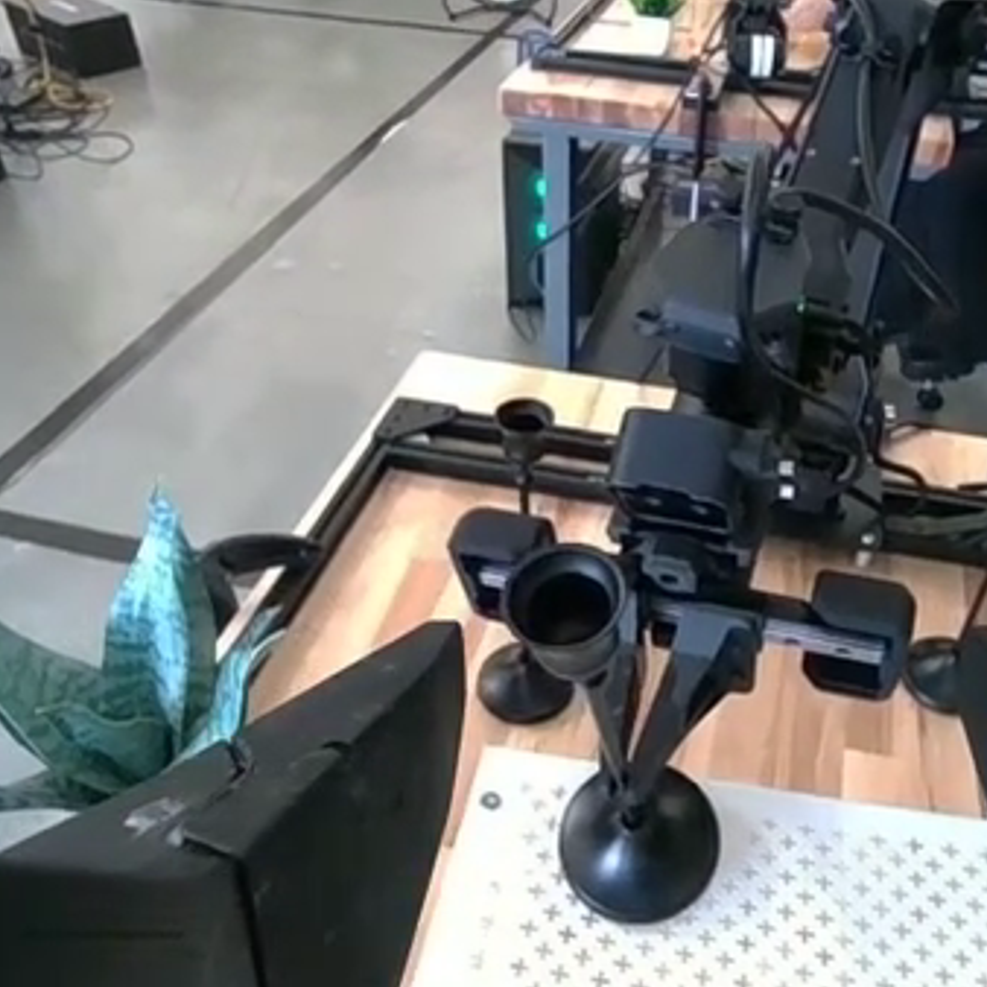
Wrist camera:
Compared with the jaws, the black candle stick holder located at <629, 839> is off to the left.
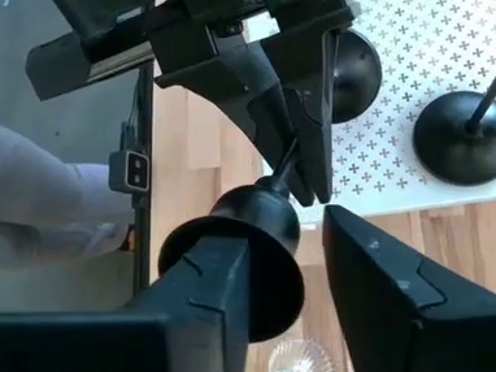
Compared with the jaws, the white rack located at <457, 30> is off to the right.
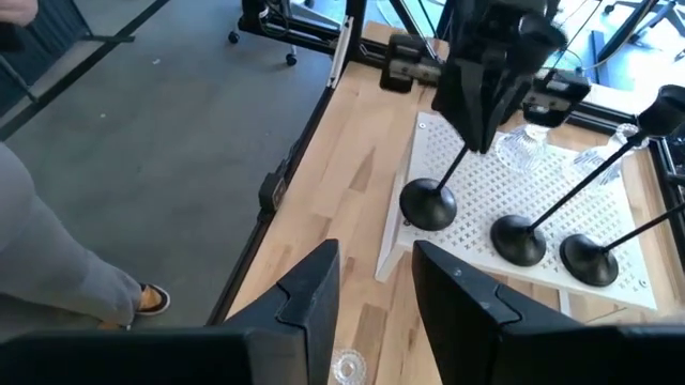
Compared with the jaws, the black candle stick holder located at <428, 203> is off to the right.
